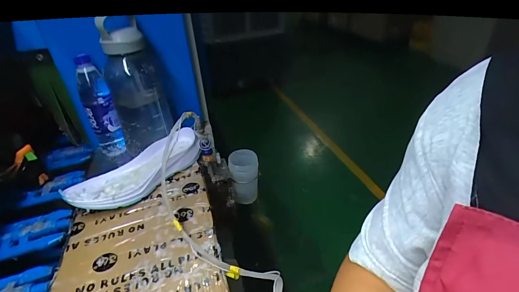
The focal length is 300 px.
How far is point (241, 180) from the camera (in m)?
0.736
